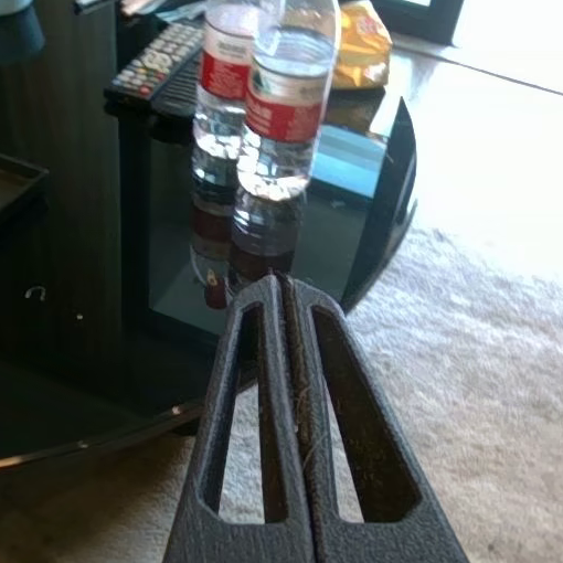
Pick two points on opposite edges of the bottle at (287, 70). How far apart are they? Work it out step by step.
Real size ≈ 6.3 cm
Endpoints: (251, 64), (331, 78)
Size in pixels = sqrt((331 - 251)^2 + (78 - 64)^2) = 81 px
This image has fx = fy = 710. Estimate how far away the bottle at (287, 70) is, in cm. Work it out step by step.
Depth = focal length * real size / size in pixels = 710 * 6.3 / 81 = 55.2 cm
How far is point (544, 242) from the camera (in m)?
1.338
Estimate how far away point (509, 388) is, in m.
1.085
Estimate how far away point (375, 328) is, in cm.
115.1
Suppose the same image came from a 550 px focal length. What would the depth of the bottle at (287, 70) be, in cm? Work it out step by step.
Depth = focal length * real size / size in pixels = 550 * 6.3 / 81 = 42.8 cm
